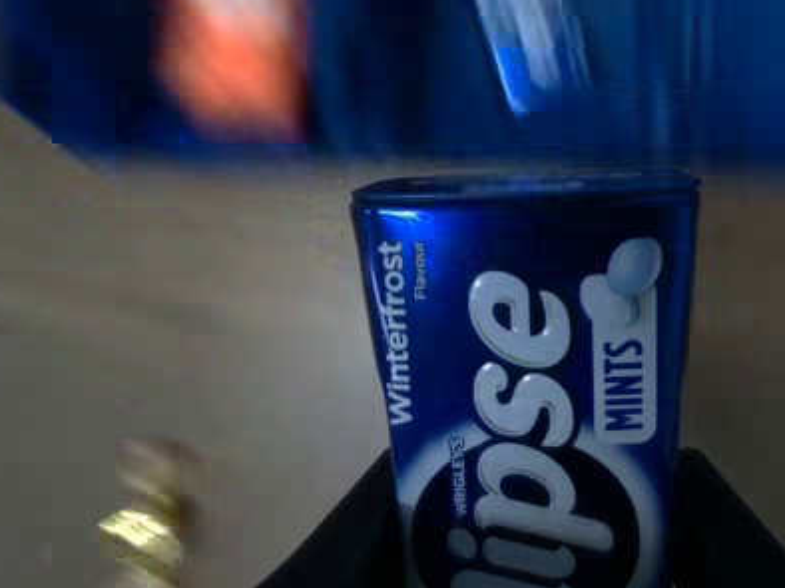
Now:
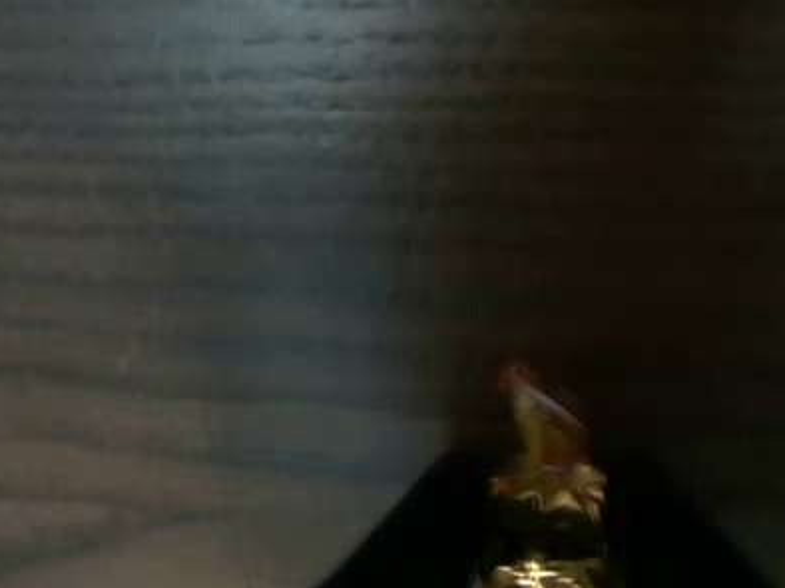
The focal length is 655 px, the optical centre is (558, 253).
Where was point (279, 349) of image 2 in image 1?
out of view
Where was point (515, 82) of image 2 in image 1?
out of view
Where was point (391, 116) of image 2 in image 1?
out of view
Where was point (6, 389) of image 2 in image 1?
out of view
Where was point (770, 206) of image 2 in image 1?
out of view
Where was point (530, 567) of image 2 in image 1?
out of view
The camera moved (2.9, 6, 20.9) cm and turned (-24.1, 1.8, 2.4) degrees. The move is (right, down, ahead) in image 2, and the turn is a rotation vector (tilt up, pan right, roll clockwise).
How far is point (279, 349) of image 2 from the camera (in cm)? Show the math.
In image 1: out of view, so can't triangulate
Depth ≈ 8.7 cm
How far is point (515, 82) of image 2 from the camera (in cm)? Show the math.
In image 1: out of view, so can't triangulate
Depth ≈ 7.5 cm
